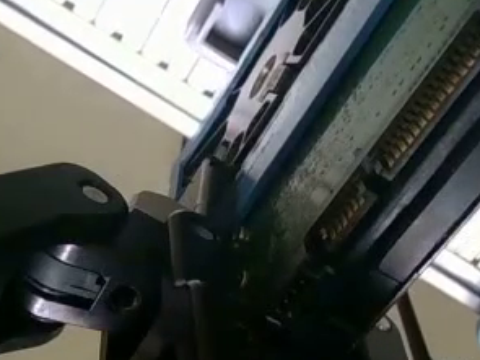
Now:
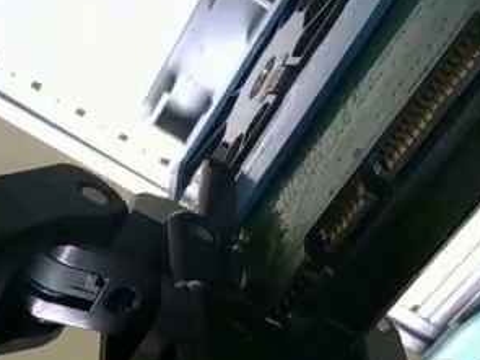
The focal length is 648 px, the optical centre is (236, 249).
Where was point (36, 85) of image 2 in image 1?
[69, 5]
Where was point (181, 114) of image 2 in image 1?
[229, 37]
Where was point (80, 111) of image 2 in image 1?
[116, 35]
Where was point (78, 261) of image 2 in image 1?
moved
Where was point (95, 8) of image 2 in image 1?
out of view
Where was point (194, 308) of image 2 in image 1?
on the gripper
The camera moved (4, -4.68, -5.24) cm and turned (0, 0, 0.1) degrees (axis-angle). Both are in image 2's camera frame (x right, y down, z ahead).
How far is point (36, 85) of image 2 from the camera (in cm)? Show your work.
Match in image 1: (69, 5)
Lens distortion: small
With the camera's turn undone = (69, 5) rotated by (0, 0, -0.1) degrees = (69, 5)
Parallax in y = 5 - 85 = -80 px
Pixels from centre = 5 - 249 = -244 px
Depth = (focal length * move down - pixels from centre * move ahead) / parallax = (648 * (-4.68) - (-244) * (-5.24)) / (-80) = (-3032.64 - 1278.56) / (-80) = -4311.2 / (-80) = 53.9 cm
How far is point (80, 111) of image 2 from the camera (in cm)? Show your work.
Match in image 1: (116, 35)
Lens distortion: small
With the camera's turn undone = (116, 35) rotated by (0, 0, -0.1) degrees = (116, 35)
Parallax in y = 35 - 111 = -76 px
Pixels from centre = 35 - 249 = -214 px
Depth = (focal length * move down - pixels from centre * move ahead) / parallax = (648 * (-4.68) - (-214) * (-5.24)) / (-76) = (-3032.64 - 1121.36) / (-76) = -4154 / (-76) = 54.7 cm
